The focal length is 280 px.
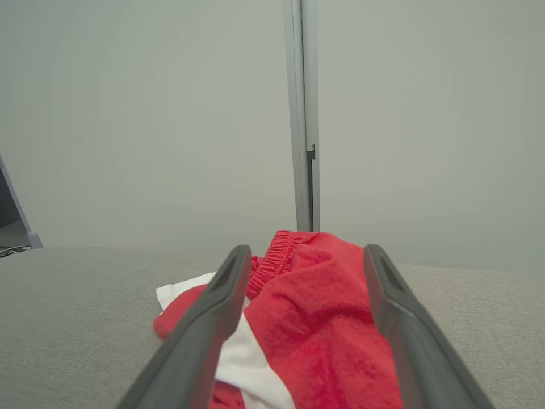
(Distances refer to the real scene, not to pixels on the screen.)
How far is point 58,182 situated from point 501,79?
3.961ft

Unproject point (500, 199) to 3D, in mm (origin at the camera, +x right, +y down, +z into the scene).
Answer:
(515, -13, 580)

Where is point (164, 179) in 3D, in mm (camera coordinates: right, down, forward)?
(-301, -67, 830)

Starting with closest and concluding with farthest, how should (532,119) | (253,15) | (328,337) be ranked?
(328,337), (532,119), (253,15)

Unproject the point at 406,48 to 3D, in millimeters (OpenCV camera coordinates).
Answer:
(273, -317, 564)

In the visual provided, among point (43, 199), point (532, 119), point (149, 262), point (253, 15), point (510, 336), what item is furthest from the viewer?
point (43, 199)

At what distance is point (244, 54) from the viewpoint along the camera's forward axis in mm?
672

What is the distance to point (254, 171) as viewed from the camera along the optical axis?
0.747 m

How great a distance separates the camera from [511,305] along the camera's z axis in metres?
0.275

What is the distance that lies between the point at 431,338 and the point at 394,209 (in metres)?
0.656

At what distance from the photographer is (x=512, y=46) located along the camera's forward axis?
502mm

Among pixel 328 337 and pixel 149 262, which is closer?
pixel 328 337

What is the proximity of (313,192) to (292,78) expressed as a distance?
0.269 m

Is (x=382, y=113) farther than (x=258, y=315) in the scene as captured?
Yes

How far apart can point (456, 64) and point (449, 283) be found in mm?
460

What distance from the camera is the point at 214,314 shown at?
0.075 meters

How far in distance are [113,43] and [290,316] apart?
0.847m

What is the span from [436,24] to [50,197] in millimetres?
1172

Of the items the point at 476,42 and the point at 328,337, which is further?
the point at 476,42

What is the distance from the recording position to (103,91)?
79.9 centimetres

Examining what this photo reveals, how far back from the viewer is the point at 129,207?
895 millimetres

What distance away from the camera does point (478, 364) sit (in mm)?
206

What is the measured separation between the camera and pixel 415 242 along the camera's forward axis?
2.195ft
